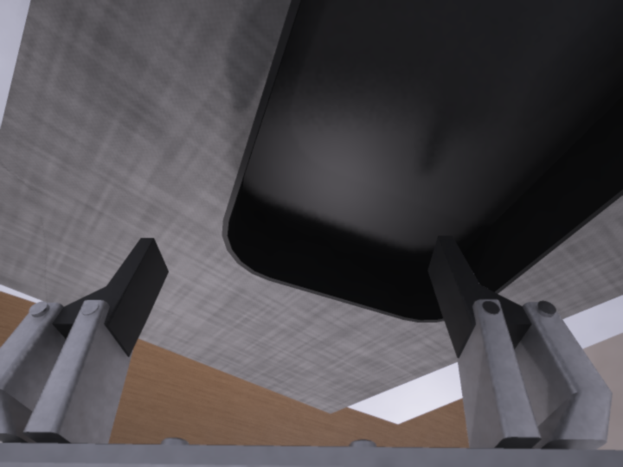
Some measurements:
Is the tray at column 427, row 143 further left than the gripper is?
No
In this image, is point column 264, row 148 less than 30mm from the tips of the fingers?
No
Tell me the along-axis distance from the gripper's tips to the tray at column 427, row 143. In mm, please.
About 36mm along the axis.
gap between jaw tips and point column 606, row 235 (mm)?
Looks like 157mm.
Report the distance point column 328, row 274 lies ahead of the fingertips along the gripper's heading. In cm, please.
1.8cm ahead.
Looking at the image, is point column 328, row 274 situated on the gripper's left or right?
Right, judging by the image.
